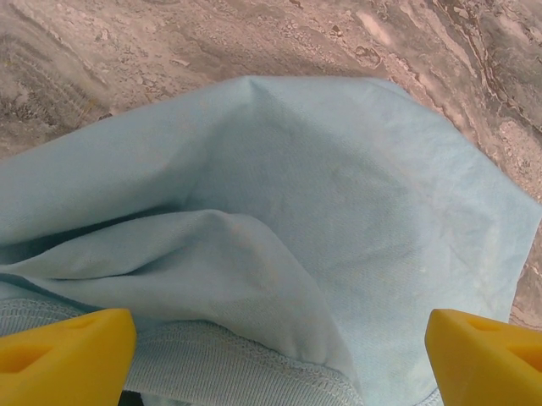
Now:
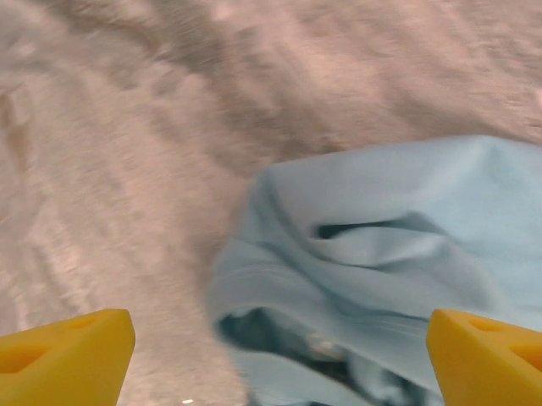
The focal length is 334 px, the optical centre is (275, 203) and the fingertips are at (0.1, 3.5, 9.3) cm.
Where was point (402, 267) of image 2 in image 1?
[168, 262]
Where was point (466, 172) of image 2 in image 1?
[235, 124]
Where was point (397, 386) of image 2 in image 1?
out of view
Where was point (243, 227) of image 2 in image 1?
out of view
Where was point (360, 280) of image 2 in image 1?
[111, 293]
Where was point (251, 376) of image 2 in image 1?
out of view
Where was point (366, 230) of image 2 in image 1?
[115, 228]
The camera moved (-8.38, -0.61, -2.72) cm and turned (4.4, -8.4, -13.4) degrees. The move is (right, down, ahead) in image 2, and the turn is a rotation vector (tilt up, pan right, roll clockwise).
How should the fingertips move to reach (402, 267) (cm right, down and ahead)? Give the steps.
Match in image 1: (168, 262)
Lens distortion: small
Without the rotation = (168, 262) rotated by (-4.4, 8.4, 13.4) degrees = (205, 266)
Parallax in x = 205 - 402 = -197 px
Pixels from centre = 205 - 275 = -70 px
Depth = (focal length * move right - pixels from centre * move ahead) / parallax = (334 * (-8.38) - (-70) * (-2.72)) / (-197) = (-2798.92 - 190.4) / (-197) = -2989.32 / (-197) = 15.2 cm
Right of the camera = (x - centre x) * depth / focal length = (402 - 275) * 15.2 / 334 = 5.8 cm
Down from the camera = (y - centre y) * depth / focal length = (267 - 203) * 15.2 / 334 = 2.9 cm
Offset = (right, down, depth) - fingertips = (5.8, 2.9, 15.2) - (0.1, 3.5, 9.3) = (5.7, -0.6, 5.9) cm
Between the fingers? no
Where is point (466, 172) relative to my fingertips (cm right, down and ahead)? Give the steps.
Match in image 1: (235, 124)
Lens distortion: small
Without the rotation = (235, 124) rotated by (-4.4, 8.4, 13.4) degrees = (300, 149)
Parallax in x = 300 - 466 = -166 px
Pixels from centre = 300 - 275 = 25 px
Depth = (focal length * move right - pixels from centre * move ahead) / parallax = (334 * (-8.38) - 25 * (-2.72)) / (-166) = (-2798.92 - (-68)) / (-166) = -2730.92 / (-166) = 16.5 cm
Right of the camera = (x - centre x) * depth / focal length = (466 - 275) * 16.5 / 334 = 9.4 cm
Down from the camera = (y - centre y) * depth / focal length = (172 - 203) * 16.5 / 334 = -1.5 cm
Offset = (right, down, depth) - fingertips = (9.4, -1.5, 16.5) - (0.1, 3.5, 9.3) = (9.3, -5.0, 7.2) cm
Between the fingers? no
